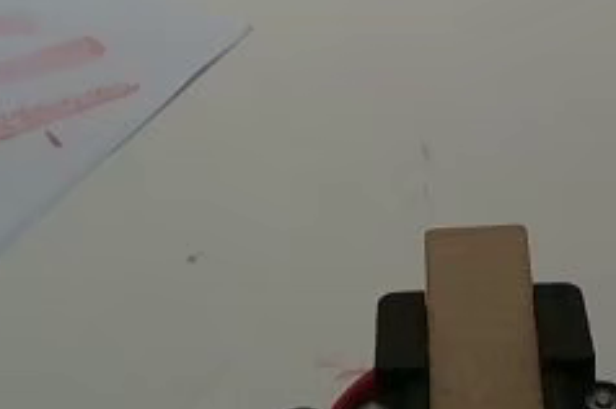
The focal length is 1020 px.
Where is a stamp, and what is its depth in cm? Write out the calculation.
Location: (487, 374)
Opposite edges: (430, 380), (538, 374)
Span in the image = √((538 − 430)² + (380 − 374)²) = 108 px
Real span ≈ 1.6 cm
Distance from the camera = focal length × real span / span in the image = 1020 × 1.6 / 108 = 15.1 cm
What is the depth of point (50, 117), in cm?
27.0
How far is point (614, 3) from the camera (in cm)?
32.6
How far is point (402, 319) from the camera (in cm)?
16.0
